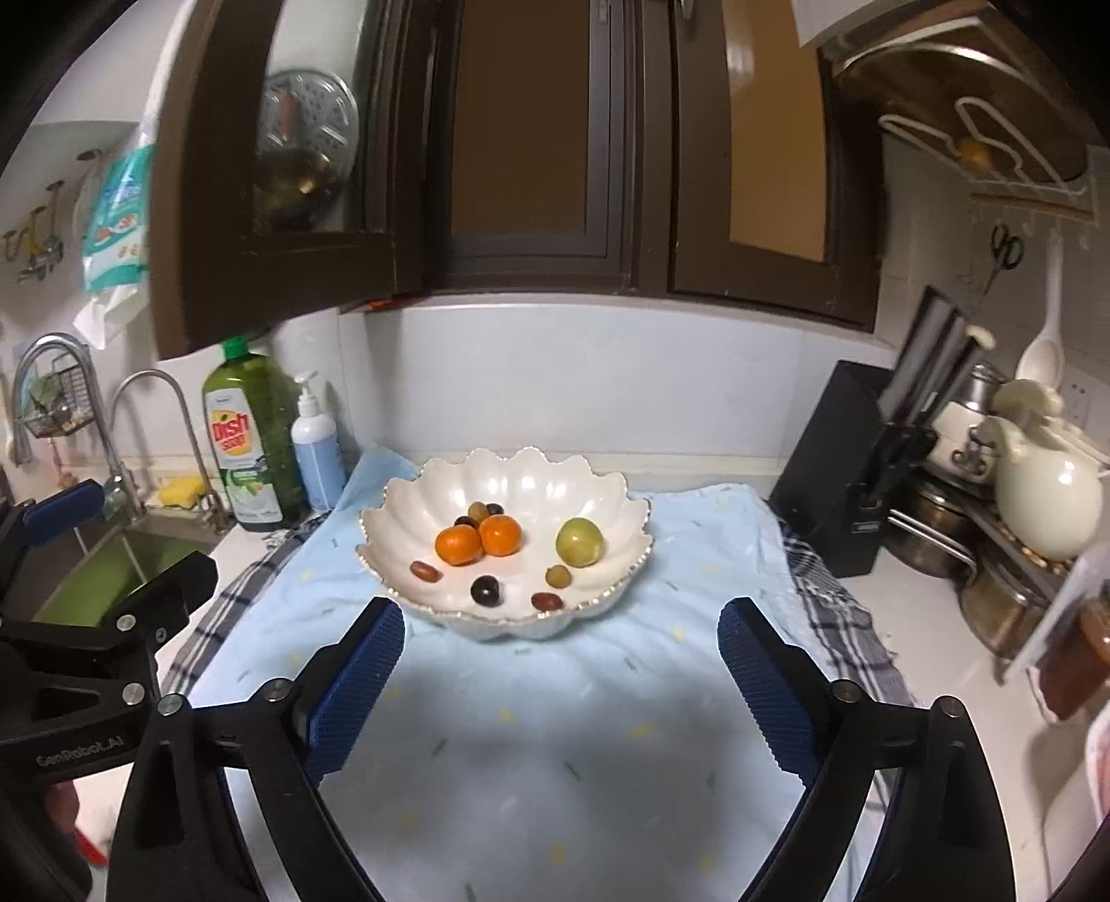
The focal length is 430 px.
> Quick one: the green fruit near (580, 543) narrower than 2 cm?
no
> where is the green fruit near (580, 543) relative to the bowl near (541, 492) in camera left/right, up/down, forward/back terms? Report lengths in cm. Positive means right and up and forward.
(4.2, -4.5, -10.2)
